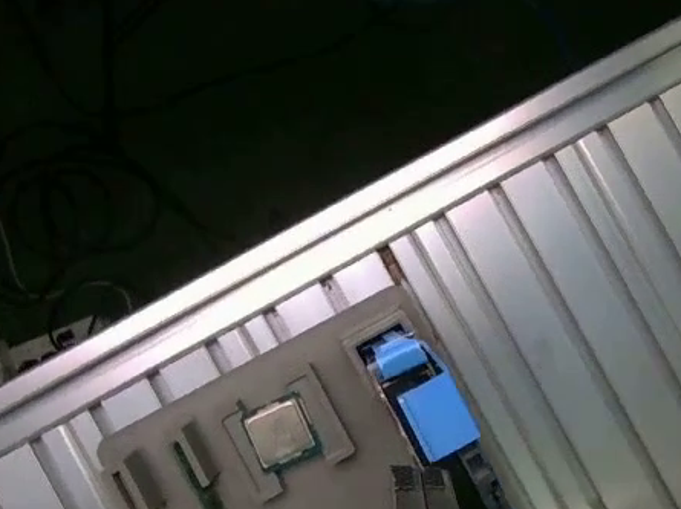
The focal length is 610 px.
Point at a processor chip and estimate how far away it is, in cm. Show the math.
Pixel: (279, 428)
Edge pixels: (268, 405), (292, 463)
Size in the image = sqrt((292 - 268)**2 + (463 - 405)**2) = 63 px
True size ~ 3.6 cm
Distance from the camera = focal length * true size / size in the image = 610 * 3.6 / 63 = 34.9 cm
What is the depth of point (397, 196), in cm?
37.7
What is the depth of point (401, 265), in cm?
37.4
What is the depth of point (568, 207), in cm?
38.1
